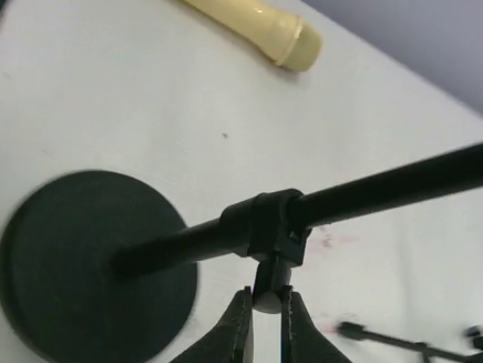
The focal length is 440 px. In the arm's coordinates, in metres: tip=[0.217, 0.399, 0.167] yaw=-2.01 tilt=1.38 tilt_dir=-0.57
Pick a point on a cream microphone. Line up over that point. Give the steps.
Cream microphone: at (235, 12)
Spot straight below the gripper: (269, 303)
Offset right in the picture ~ 0.034 m, after correcting for the viewing angle (in raw pixels, the point is left of the landing spot)
Offset up in the picture ~ 0.324 m
Picture right, in the arm's axes = (cos(yaw), sin(yaw)) = (cos(-2.01), sin(-2.01)) = (-0.425, -0.905)
Picture up, in the arm's axes = (-sin(yaw), cos(yaw)) = (0.905, -0.425)
Move = offset right * picture right + offset up * picture up = 0.034 * (-0.425, -0.905) + 0.324 * (0.905, -0.425) = (0.279, -0.168) m
Target = tip + move = (0.217, 0.399) + (0.279, -0.168) = (0.496, 0.231) m
Distance to move = sqrt(0.279**2 + (-0.168)**2) = 0.326 m
Lined up to begin with (within 0.02 m)? 0.326 >= 0.02, so no
